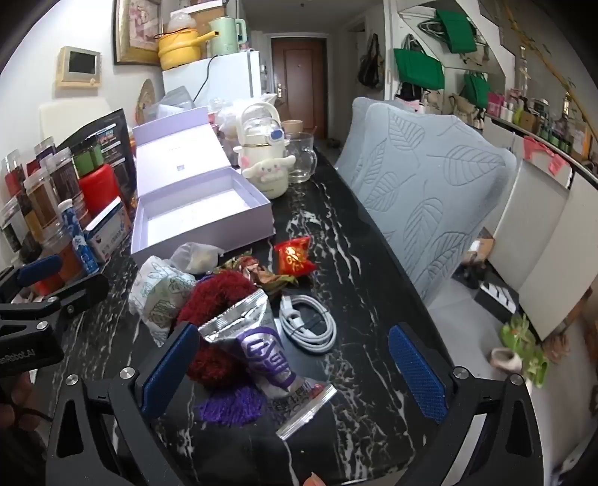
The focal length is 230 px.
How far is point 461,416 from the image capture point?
1.60 inches

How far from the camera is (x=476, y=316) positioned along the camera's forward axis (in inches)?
38.65

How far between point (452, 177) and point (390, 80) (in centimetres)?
177.4

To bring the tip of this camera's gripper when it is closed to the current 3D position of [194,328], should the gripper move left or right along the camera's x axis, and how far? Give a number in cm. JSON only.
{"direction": "left", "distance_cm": 5.0}

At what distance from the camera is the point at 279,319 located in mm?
252

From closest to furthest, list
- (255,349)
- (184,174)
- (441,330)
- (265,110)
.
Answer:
(255,349) < (265,110) < (184,174) < (441,330)

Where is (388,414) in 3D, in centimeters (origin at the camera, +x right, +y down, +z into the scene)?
(8.6, 14.6, 16.1)

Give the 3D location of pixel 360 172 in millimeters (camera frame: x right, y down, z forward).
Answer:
(181, -226, 587)

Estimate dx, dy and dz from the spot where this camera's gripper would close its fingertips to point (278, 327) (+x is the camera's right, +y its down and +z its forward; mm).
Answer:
(-19, 43, 114)

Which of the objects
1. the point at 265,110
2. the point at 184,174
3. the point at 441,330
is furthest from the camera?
the point at 441,330

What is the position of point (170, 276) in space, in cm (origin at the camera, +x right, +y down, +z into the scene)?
(-13.2, 2.2, 22.0)

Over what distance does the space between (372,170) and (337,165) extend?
1.811ft

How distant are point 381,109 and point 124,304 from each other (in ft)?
2.272

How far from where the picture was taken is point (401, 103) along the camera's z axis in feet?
2.238

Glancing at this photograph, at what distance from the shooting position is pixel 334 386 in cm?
19.0

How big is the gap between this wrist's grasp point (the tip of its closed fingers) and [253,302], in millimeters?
75

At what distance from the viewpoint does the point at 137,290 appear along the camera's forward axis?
215mm

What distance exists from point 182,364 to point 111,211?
43.3 centimetres

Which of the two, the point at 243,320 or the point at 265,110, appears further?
the point at 265,110

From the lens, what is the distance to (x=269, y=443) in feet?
0.489

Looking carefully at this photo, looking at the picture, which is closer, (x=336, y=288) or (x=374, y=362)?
(x=374, y=362)

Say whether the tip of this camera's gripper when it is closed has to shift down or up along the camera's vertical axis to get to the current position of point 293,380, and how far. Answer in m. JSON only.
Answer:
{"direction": "down", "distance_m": 0.058}

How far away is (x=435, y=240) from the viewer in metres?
0.353

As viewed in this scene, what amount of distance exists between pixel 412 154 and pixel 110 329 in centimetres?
63.9

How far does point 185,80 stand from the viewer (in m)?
0.814

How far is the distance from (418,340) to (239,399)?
16.8 cm

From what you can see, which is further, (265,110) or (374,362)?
(265,110)
